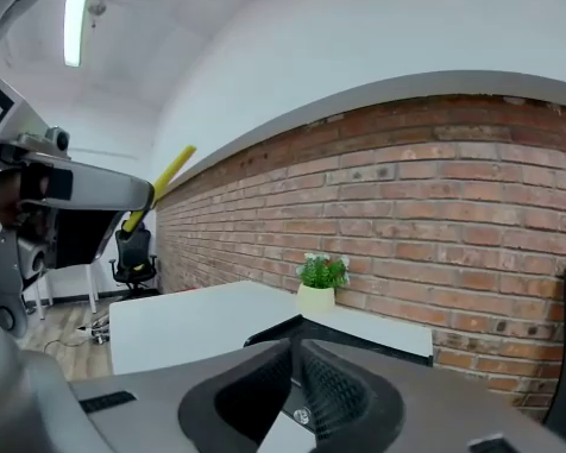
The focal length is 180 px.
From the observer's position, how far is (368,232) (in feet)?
1.775

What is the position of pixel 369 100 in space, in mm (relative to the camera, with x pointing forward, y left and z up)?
(499, -273, 423)

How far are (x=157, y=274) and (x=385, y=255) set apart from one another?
9.643ft

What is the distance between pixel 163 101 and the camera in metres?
2.764

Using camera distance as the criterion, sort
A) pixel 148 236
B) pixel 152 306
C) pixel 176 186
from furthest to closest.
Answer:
pixel 148 236 > pixel 176 186 > pixel 152 306

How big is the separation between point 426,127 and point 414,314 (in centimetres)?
58.1

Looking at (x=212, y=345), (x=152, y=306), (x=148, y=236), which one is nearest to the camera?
(x=212, y=345)

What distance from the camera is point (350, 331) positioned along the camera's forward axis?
0.422 metres

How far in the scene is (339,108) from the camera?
0.573m

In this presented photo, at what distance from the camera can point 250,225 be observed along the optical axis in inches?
36.96

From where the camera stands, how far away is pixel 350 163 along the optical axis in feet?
1.981

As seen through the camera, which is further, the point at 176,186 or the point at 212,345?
the point at 176,186

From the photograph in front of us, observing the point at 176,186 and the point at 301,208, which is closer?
the point at 301,208

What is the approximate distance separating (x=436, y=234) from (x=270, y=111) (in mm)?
745

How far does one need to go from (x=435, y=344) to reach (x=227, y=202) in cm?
119.7

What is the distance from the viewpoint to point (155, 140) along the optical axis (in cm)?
251.5

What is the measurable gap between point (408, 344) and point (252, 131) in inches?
37.80

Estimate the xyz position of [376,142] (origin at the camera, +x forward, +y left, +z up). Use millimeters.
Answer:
(545, -310, 294)

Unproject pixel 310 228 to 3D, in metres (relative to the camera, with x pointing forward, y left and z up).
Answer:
(0.688, -0.108, -0.008)

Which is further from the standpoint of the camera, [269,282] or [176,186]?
[176,186]

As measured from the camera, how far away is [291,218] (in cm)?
75.6

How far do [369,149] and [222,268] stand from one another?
1.009m

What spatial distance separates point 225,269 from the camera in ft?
3.519
